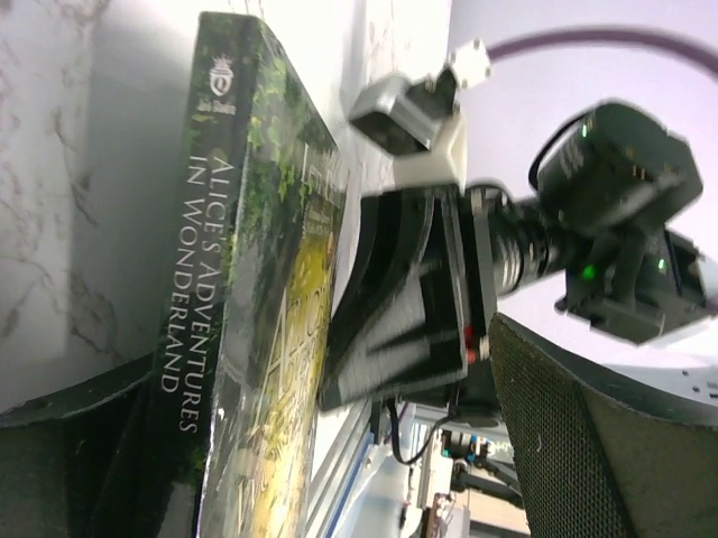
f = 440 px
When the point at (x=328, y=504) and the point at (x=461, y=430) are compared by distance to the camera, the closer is the point at (x=328, y=504).
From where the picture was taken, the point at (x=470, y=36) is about 0.679m away.
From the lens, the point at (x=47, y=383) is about 0.091m away.
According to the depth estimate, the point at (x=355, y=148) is 0.279m from the camera.
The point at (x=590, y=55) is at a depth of 0.647m.
